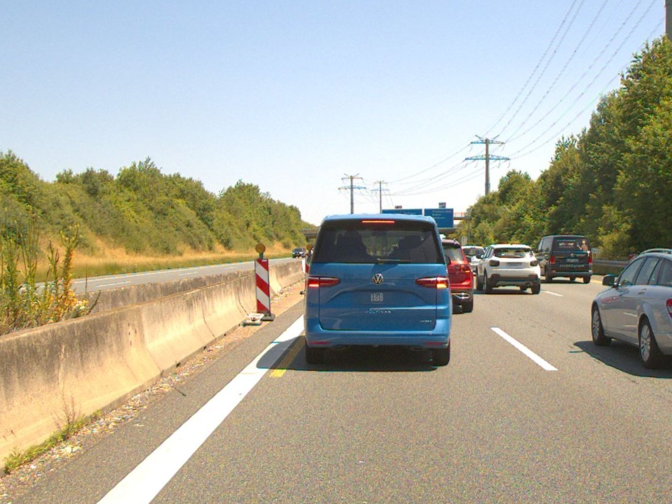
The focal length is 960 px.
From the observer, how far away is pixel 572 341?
14.9m

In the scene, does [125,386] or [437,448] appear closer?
[437,448]

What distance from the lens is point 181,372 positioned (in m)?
11.5

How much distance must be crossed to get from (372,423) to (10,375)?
116 inches

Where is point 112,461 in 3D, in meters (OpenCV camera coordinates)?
(-1.52, 1.37, 6.66)

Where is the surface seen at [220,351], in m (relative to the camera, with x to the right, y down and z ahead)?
(-1.64, 1.34, 13.79)

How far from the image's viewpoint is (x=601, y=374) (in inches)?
436

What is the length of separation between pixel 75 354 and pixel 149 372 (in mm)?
2125

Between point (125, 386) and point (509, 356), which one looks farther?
point (509, 356)

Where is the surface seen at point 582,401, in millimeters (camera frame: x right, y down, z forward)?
(2398, 1393, 9174)

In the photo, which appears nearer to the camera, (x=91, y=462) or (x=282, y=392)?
(x=91, y=462)

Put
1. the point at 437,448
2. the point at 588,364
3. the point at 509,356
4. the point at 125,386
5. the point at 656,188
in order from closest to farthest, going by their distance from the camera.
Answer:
the point at 437,448
the point at 125,386
the point at 588,364
the point at 509,356
the point at 656,188

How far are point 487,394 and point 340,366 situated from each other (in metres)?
2.83

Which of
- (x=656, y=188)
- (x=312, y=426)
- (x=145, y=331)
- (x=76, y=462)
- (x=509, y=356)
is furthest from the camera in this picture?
(x=656, y=188)

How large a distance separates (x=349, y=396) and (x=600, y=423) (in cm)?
267

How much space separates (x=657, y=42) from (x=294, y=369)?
64.5 m

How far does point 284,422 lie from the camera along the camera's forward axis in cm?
818

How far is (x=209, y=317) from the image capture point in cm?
1519

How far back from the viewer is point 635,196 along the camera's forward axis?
56.5 meters

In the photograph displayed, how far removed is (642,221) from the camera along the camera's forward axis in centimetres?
5545

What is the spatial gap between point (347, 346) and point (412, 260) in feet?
5.02

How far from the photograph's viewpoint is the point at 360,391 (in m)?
10.0

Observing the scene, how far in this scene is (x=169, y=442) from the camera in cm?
748
